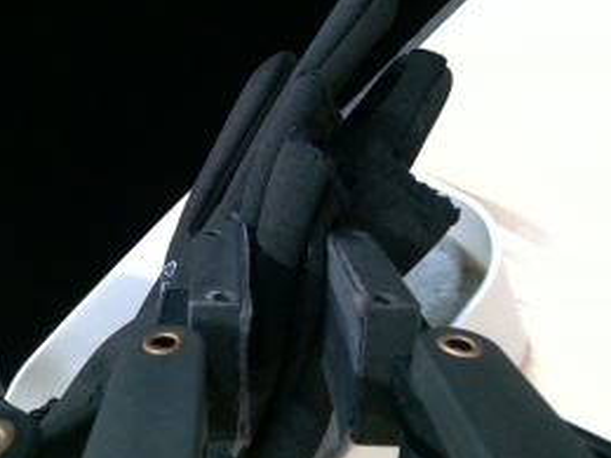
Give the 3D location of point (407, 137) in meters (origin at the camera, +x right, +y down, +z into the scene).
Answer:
(0.022, -0.020, 0.114)

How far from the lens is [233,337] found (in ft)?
0.239

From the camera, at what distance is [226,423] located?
0.248ft

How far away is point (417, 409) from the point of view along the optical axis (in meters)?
0.067

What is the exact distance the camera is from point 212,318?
0.237 ft

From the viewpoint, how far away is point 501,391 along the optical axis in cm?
6.2

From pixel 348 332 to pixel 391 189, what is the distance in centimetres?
3.3

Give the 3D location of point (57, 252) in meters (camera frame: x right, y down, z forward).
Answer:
(-0.484, 0.046, 0.941)

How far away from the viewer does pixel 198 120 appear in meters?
0.992

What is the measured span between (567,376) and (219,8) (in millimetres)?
860

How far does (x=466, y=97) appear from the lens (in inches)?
16.08

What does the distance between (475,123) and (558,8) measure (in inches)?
4.70

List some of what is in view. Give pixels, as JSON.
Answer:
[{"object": "black glove", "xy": [320, 139]}, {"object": "white tub", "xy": [471, 233]}]

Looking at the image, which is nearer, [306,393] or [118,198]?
[306,393]

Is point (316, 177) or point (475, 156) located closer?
point (316, 177)

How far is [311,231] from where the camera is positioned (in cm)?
9.4

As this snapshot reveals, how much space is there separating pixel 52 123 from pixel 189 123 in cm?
25.7

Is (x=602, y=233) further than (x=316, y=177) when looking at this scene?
Yes
